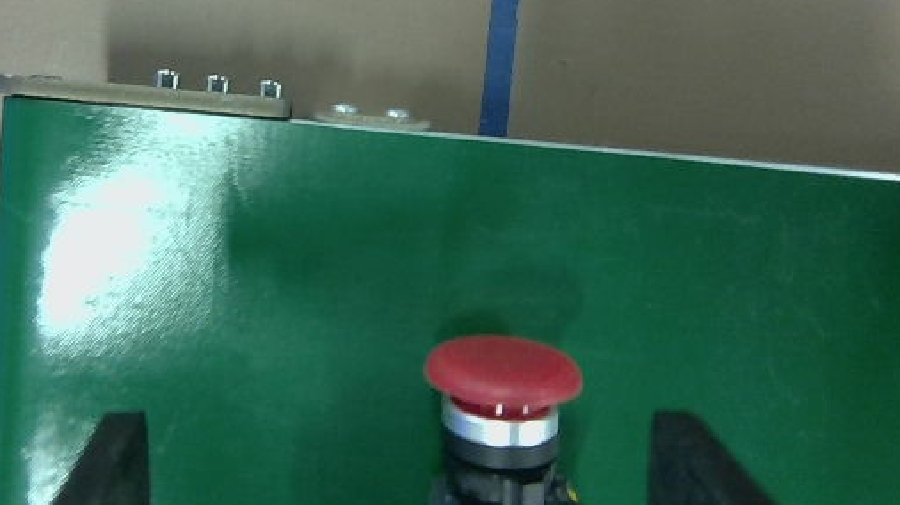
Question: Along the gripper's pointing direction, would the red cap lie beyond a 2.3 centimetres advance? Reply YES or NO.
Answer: YES

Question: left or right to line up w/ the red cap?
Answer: right

